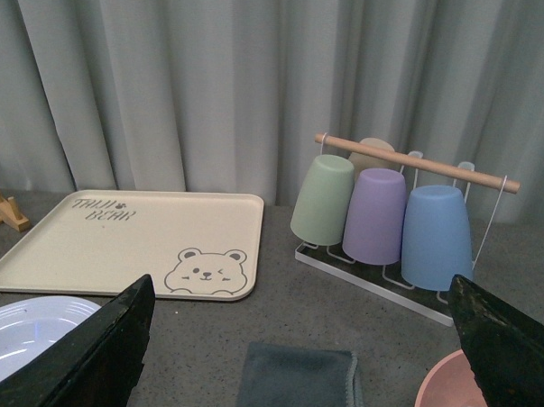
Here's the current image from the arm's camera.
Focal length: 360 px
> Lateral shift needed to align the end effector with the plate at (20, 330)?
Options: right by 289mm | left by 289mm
left by 289mm
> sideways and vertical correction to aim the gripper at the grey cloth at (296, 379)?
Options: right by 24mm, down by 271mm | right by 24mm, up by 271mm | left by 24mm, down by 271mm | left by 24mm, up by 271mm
right by 24mm, down by 271mm
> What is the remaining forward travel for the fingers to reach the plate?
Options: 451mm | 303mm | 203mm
203mm
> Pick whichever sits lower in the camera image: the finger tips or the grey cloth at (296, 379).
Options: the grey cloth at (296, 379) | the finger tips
the grey cloth at (296, 379)
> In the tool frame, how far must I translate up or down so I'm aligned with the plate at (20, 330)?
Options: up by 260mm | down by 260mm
down by 260mm
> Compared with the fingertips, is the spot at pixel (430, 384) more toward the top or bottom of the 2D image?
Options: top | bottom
bottom
